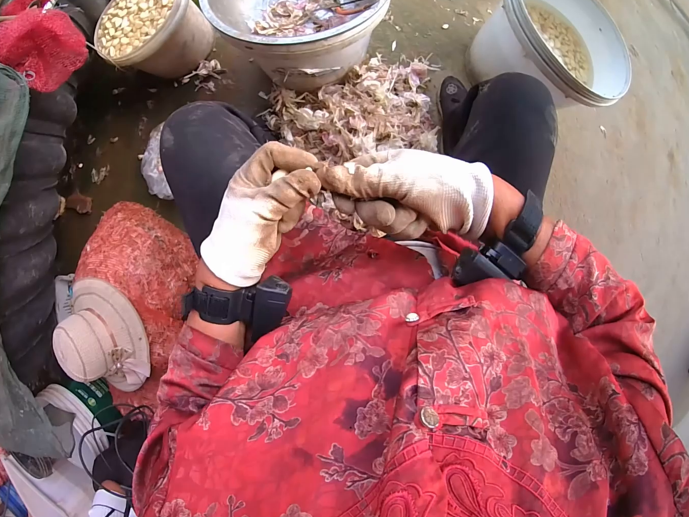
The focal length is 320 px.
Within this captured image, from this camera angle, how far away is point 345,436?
15.8 centimetres

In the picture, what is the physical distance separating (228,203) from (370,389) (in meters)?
0.197

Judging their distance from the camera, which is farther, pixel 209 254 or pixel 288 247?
pixel 288 247

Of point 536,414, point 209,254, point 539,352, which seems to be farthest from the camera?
point 209,254

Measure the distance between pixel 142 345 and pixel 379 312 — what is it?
2.048 feet

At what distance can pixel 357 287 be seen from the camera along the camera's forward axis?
0.314 metres

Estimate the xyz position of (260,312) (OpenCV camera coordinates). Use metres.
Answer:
(-0.083, 0.053, 0.301)

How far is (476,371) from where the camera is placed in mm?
169

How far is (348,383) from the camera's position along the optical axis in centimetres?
18.4

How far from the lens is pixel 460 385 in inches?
6.44

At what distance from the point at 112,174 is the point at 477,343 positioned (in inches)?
41.77

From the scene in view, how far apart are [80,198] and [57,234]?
22.5 cm

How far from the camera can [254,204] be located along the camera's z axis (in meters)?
0.258

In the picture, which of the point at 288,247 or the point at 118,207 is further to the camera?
the point at 118,207

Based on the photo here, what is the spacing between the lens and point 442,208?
9.57 inches

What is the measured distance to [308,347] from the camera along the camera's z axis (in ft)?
0.734

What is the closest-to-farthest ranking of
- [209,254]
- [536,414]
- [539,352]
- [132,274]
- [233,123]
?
[536,414], [539,352], [209,254], [233,123], [132,274]

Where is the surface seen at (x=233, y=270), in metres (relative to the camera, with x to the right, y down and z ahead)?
(-0.101, 0.010, 0.274)

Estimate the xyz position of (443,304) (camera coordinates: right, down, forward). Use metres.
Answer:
(0.072, 0.032, 0.218)

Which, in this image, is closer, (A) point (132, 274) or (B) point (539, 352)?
(B) point (539, 352)

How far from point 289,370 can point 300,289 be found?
0.130m

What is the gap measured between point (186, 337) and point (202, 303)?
43 mm

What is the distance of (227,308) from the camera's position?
0.285 meters
